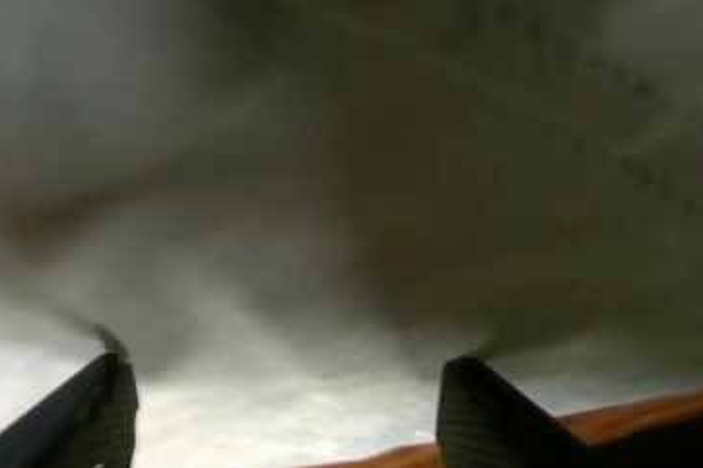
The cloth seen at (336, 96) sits 2 inches from the gripper's fingertips.
